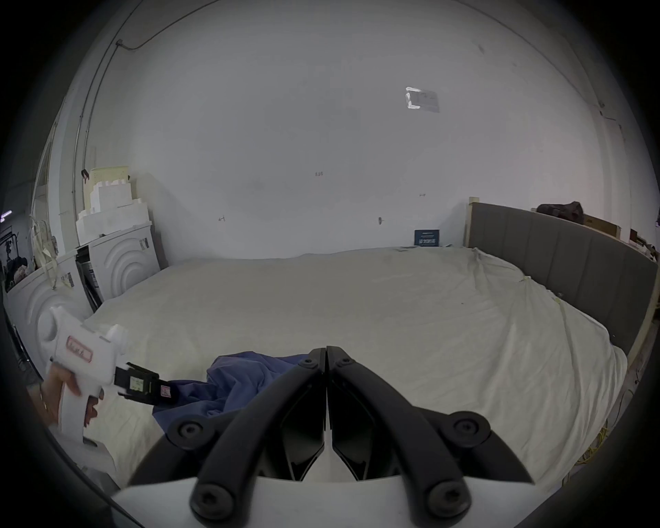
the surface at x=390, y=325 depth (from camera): 47 centimetres.
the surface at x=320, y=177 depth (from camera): 102 centimetres.
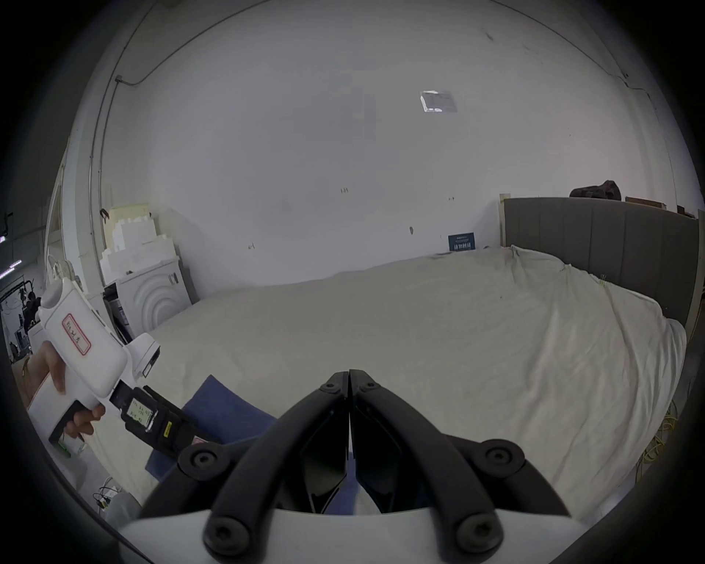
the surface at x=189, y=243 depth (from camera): 122 centimetres.
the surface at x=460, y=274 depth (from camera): 76 centimetres.
